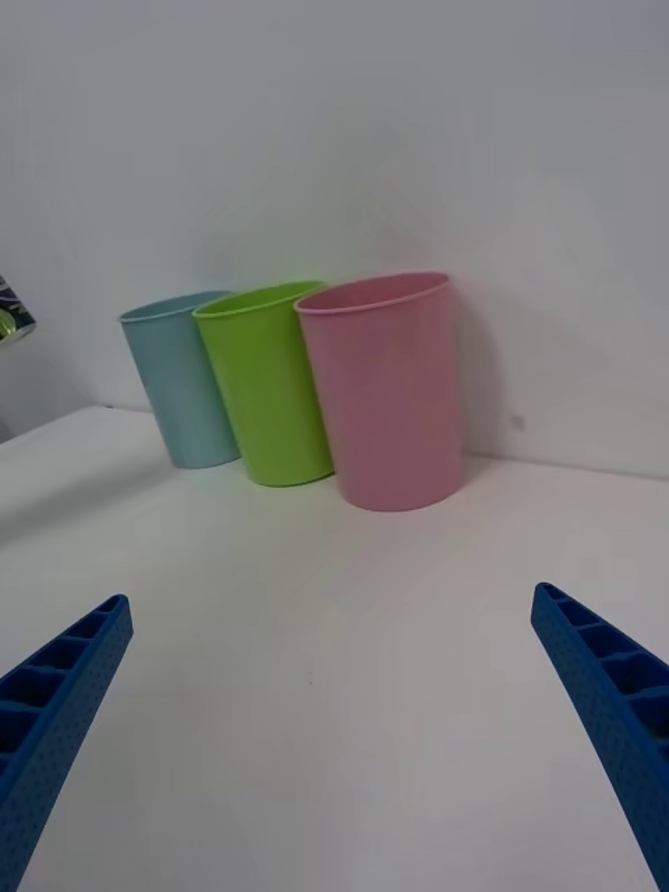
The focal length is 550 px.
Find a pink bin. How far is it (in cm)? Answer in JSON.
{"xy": [383, 372], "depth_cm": 48.5}
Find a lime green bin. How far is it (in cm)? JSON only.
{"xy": [258, 354], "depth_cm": 58.5}
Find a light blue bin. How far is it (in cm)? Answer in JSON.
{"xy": [170, 357], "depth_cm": 67.3}
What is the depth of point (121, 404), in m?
1.078
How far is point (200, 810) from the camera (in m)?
0.310
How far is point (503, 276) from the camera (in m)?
0.523
